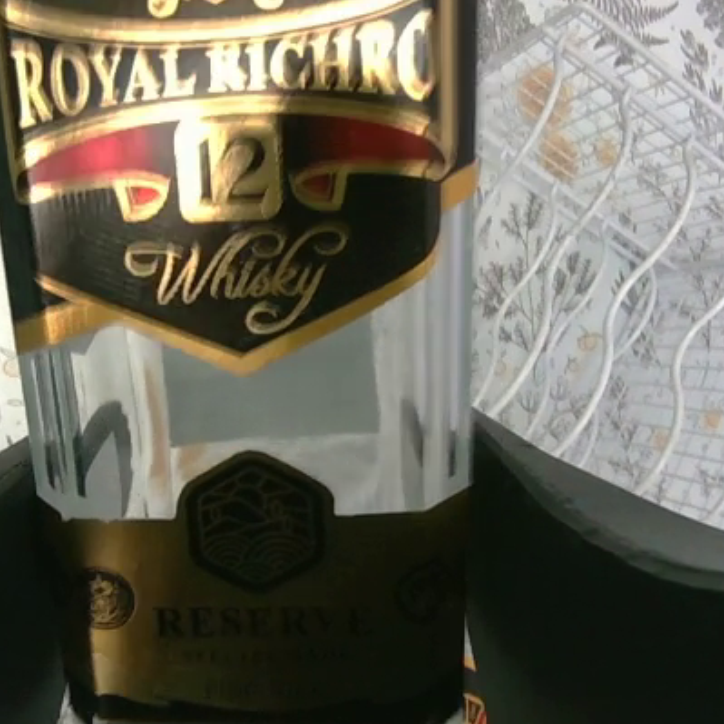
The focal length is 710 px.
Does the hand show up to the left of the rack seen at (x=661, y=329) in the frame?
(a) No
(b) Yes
b
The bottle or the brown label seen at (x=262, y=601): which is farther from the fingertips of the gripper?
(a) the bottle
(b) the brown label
a
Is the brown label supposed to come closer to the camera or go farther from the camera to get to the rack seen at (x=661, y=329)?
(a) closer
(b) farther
b
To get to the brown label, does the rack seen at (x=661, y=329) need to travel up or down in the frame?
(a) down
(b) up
a
